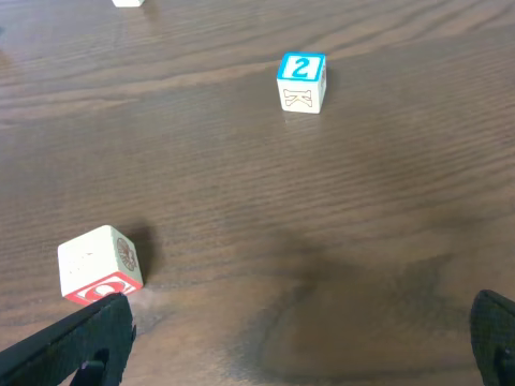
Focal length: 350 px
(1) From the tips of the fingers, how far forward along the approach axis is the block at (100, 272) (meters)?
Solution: 0.072 m
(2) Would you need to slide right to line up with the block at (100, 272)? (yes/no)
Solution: no
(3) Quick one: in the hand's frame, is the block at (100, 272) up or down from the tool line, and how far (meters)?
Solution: 0.041 m down
